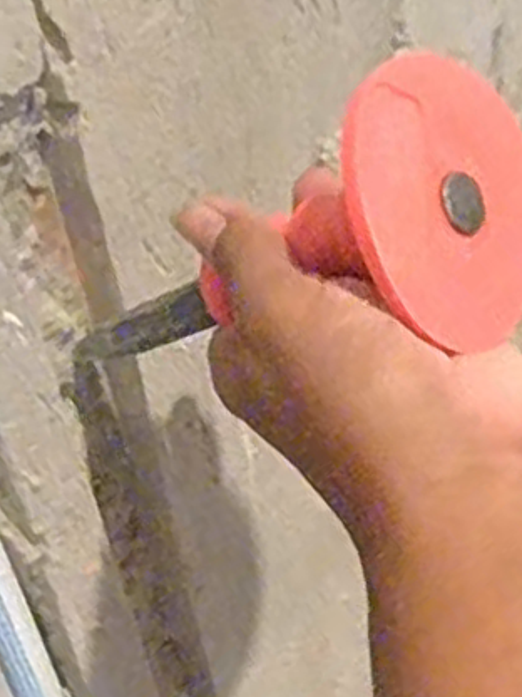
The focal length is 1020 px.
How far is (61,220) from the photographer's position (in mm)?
384

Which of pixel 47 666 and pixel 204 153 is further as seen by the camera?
pixel 47 666

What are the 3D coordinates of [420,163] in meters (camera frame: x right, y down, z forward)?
(0.041, -0.047, 0.260)

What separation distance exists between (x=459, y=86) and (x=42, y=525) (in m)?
0.234

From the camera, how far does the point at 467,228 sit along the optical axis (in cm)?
26.6

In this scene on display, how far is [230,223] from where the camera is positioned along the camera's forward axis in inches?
11.50

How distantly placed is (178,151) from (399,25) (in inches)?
5.30

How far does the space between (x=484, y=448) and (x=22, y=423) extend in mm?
195

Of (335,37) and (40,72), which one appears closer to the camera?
(40,72)

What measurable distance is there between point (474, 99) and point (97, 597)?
0.897 ft

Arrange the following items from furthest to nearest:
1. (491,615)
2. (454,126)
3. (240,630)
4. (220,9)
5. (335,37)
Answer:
(240,630), (335,37), (220,9), (454,126), (491,615)

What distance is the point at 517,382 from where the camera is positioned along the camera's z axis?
0.850 ft

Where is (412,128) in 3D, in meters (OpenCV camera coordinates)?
(0.039, -0.056, 0.261)

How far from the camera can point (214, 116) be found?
0.397 m

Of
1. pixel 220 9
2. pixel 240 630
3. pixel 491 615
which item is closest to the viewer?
pixel 491 615

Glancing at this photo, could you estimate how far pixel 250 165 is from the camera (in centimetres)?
41.8

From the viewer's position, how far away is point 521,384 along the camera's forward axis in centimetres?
26.0

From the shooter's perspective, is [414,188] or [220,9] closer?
[414,188]

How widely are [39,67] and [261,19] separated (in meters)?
0.102

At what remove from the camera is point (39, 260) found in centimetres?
37.8

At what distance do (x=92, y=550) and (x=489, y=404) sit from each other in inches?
9.10

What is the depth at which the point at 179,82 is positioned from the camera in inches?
14.97

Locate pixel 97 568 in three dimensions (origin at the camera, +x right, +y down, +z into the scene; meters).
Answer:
(-0.069, 0.094, 0.435)
